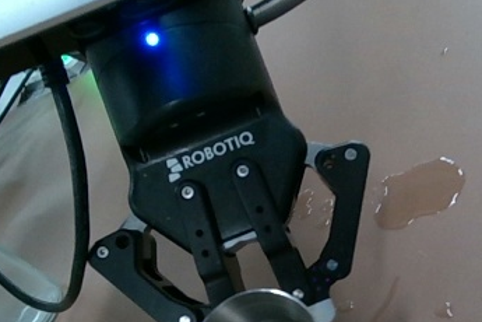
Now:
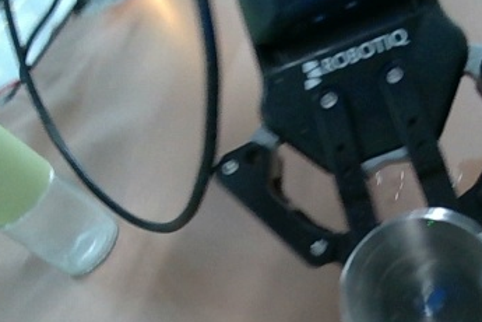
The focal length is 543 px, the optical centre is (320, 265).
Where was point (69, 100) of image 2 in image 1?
[13, 180]
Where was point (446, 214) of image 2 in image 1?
moved
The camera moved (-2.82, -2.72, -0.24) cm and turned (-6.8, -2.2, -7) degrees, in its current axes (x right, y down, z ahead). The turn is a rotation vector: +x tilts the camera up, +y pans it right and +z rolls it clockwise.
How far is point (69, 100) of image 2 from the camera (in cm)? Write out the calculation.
Match in image 1: (13, 180)
Lens distortion: small
With the camera's turn undone = (13, 180) rotated by (6.8, 2.2, 7) degrees = (48, 79)
Shift in x = 48 - 69 = -21 px
Pixels from centre = 48 - 320 = -272 px
Depth = (focal length * move right - pixels from centre * move ahead) / shift = (543 * (-2.82) - (-272) * (-0.24)) / (-21) = (-1531.26 - 65.28) / (-21) = -1596.54 / (-21) = 76.0 cm
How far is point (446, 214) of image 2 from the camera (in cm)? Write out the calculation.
Match in image 1: it moved, so can't triangulate
Depth by eye ≈ 17.5 cm
